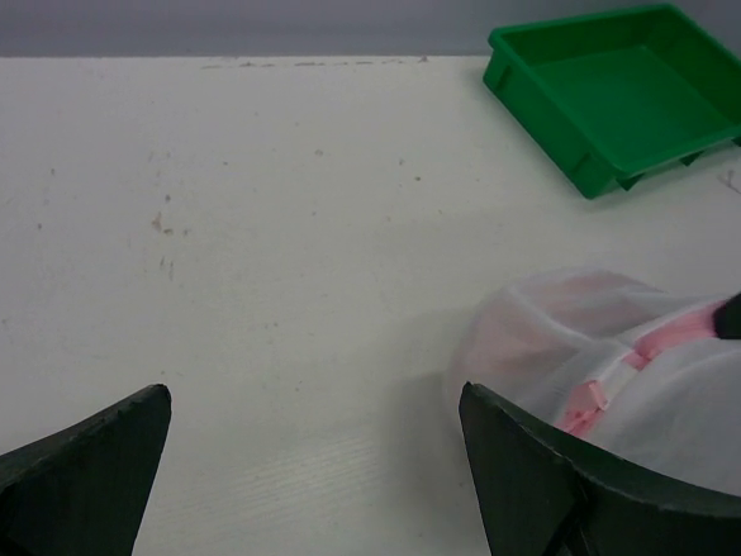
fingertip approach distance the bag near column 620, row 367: 4.8 centimetres
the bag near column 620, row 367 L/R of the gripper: right
